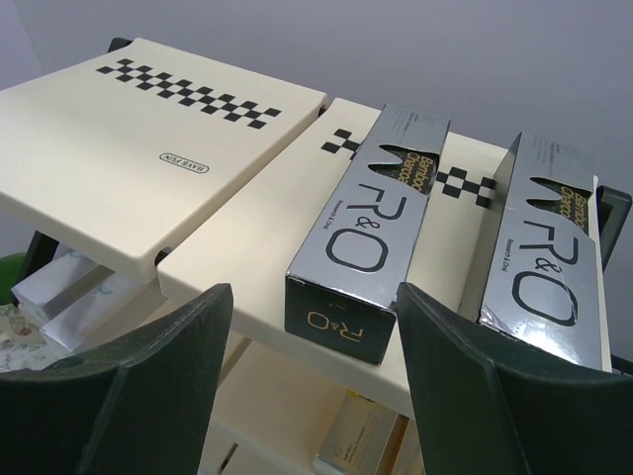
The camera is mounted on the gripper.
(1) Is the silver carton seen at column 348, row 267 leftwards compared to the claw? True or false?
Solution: False.
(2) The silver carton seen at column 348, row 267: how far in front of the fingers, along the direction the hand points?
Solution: 1.4 centimetres.
